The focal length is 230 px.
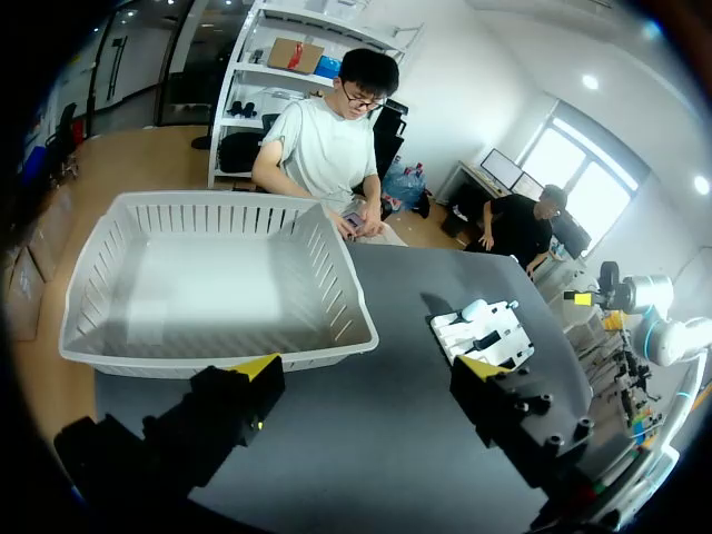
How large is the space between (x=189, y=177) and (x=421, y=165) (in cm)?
229.6

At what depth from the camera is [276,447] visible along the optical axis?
0.168 meters

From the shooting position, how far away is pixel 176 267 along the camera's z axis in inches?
9.53

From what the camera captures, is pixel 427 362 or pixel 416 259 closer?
pixel 427 362

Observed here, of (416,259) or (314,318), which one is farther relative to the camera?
(416,259)

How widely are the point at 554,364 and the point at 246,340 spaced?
2.389 ft

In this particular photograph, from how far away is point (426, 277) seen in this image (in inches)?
18.24

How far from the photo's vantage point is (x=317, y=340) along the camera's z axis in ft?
0.907

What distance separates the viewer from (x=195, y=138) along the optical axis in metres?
1.799

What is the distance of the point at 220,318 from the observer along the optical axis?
9.29 inches

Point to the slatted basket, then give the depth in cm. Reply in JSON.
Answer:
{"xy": [334, 274], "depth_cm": 29.5}

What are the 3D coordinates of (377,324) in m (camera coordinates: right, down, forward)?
(0.016, 0.075, 0.332)

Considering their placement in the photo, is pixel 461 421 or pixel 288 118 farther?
pixel 288 118

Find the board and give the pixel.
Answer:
[501, 339]

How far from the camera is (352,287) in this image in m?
0.262

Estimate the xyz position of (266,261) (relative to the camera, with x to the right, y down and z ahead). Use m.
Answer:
(-0.146, -0.015, 0.322)

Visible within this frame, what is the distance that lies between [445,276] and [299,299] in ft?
1.074

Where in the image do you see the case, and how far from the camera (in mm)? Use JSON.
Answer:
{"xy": [475, 309], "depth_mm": 367}

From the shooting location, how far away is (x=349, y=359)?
276 mm

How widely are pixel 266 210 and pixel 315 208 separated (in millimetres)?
76
